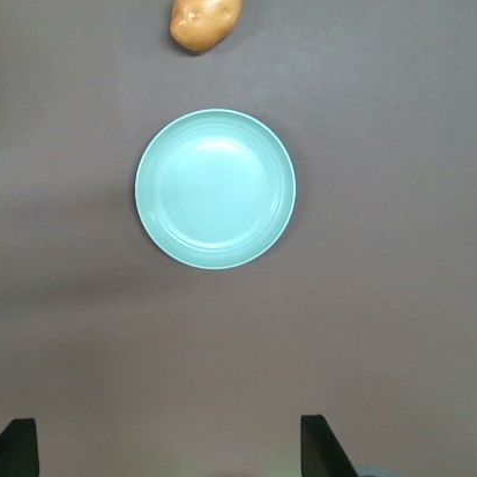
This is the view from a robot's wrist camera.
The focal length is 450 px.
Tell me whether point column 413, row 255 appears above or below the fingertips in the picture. above
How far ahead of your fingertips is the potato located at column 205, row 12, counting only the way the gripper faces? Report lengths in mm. roughly 347 millimetres
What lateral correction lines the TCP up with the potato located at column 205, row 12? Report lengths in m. 0.012 metres to the right
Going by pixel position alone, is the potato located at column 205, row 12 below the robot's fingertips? no
